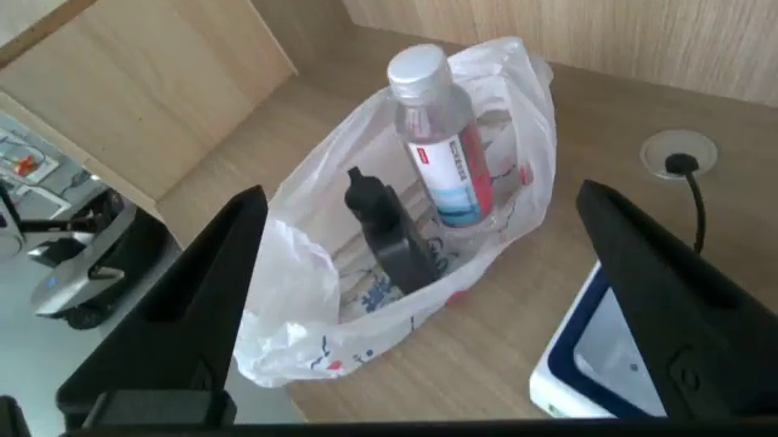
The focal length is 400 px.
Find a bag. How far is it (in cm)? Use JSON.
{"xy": [296, 346], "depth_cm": 31.1}
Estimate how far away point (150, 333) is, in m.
0.075
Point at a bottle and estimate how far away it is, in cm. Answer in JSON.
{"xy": [435, 126], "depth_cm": 28.9}
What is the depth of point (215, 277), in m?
0.092
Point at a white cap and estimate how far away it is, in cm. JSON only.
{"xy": [419, 71], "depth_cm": 27.2}
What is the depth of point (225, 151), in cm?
65.0
